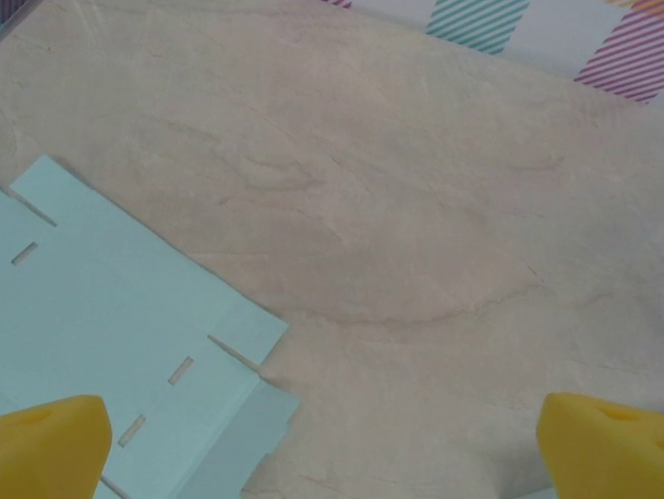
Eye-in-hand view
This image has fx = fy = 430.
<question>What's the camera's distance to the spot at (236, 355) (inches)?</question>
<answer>11.5 inches</answer>
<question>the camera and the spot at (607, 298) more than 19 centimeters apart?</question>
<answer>yes</answer>
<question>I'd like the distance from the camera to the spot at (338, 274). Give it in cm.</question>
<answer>33.1 centimeters</answer>
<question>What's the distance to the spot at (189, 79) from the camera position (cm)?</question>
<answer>39.9 centimeters</answer>
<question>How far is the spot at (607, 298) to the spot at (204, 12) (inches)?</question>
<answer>18.5 inches</answer>
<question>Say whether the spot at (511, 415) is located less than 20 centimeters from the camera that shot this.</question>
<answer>no</answer>
